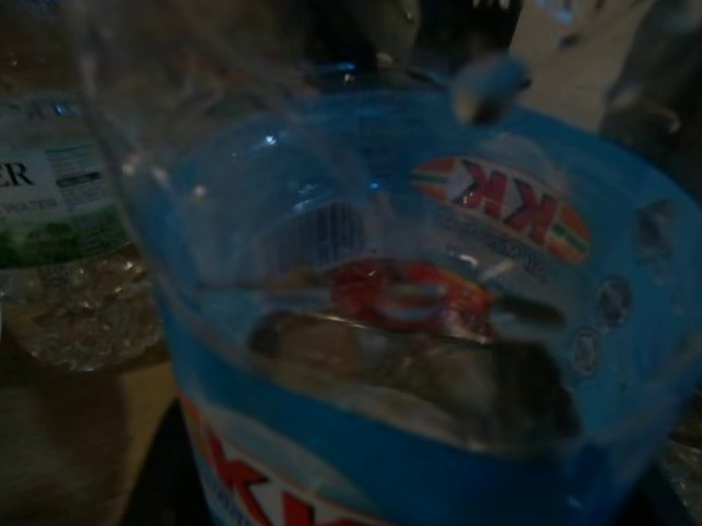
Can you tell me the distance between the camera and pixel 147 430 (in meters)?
0.175

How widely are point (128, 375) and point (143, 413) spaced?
1.9 cm

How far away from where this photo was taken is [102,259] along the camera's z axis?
6.68 inches

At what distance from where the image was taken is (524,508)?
0.063m

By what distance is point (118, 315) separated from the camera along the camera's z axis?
188mm

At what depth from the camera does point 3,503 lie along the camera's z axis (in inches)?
6.06

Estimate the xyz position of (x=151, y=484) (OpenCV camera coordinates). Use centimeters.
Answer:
(-2.9, 3.2, 7.3)

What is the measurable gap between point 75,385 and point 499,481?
178mm

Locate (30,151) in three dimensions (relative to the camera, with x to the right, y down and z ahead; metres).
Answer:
(-0.089, -0.031, 0.139)

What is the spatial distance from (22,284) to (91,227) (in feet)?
0.098

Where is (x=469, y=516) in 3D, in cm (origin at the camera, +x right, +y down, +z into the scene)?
(1.6, 3.4, 6.7)

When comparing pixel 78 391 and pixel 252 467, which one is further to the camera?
pixel 78 391

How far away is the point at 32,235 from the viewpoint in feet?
0.502

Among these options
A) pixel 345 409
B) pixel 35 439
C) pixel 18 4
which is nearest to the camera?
pixel 345 409

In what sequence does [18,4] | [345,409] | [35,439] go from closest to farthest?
[345,409]
[18,4]
[35,439]

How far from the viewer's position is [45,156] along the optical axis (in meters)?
0.142

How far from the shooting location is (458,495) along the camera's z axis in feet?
0.209

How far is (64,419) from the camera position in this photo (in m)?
0.176

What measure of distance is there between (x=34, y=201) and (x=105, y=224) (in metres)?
0.021

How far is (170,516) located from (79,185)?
0.378ft

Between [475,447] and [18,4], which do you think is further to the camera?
[18,4]

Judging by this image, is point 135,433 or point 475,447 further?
point 135,433
